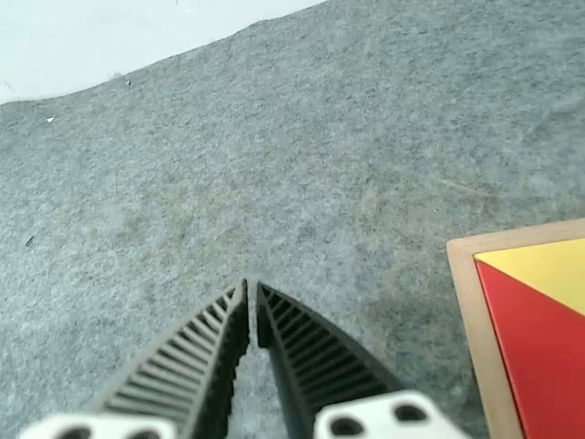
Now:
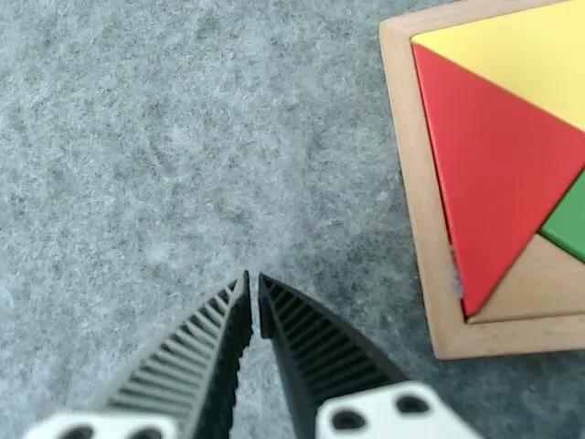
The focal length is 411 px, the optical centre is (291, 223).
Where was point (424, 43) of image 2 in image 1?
[486, 260]
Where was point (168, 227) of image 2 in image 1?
[262, 401]
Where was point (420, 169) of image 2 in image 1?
[491, 369]
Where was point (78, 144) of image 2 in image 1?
hidden
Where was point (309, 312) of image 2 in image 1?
on the gripper
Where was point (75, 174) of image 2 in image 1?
hidden
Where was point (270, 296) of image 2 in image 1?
on the gripper
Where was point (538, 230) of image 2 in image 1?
out of view
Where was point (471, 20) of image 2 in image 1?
[524, 244]
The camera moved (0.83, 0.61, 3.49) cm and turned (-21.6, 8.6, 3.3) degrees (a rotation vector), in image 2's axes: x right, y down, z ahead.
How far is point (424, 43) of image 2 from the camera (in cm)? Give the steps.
In image 1: (486, 260)
Lens distortion: small
Without the rotation = (486, 260) rotated by (21.6, -8.6, -3.3) degrees = (418, 94)
Parallax in y = 94 − 43 = 51 px
Pixels from centre = 94 − 223 = -129 px
Depth = (focal length × move down − pixels from centre × move ahead) / parallax = (411 × 0.61 − (-129) × 3.49) / 51 = (250.71 − (-450.21)) / 51 = 700.92 / 51 = 13.7 cm
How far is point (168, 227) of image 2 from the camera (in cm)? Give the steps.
In image 1: (262, 401)
Lens distortion: small
Without the rotation = (262, 401) rotated by (21.6, -8.6, -3.3) degrees = (209, 241)
Parallax in x = 209 − 168 = 41 px
Pixels from centre = 209 − 291 = -82 px
Depth = (focal length × move right − pixels from centre × move ahead) / parallax = (411 × 0.83 − (-82) × 3.49) / 41 = (341.13 − (-286.18)) / 41 = 627.31 / 41 = 15.3 cm
